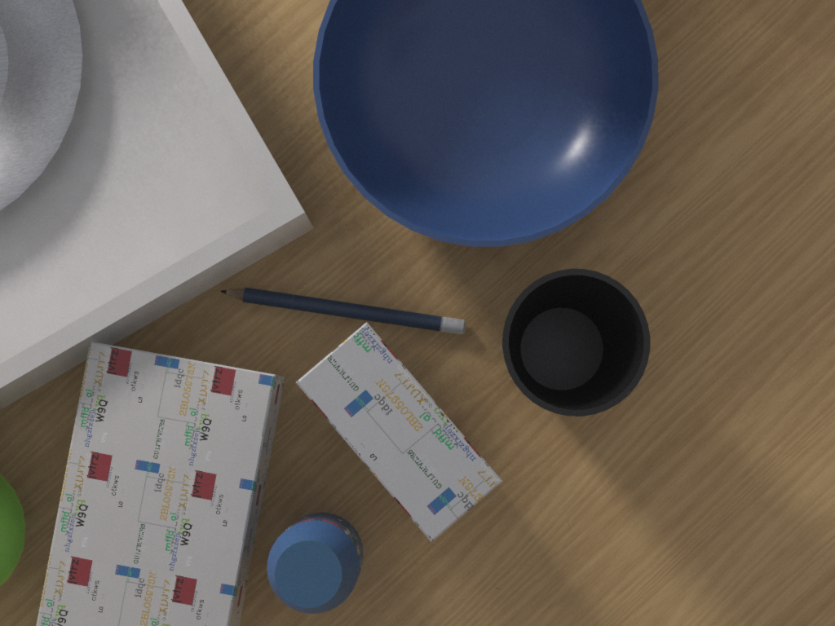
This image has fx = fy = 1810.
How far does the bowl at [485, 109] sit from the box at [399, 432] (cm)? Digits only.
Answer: 23.9
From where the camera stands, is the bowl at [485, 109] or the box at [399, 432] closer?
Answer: box
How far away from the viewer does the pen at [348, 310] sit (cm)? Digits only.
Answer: 92.2
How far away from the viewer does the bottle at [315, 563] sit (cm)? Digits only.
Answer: 80.9
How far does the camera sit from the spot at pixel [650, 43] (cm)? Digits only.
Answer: 88.7
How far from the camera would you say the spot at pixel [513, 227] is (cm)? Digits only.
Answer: 90.2
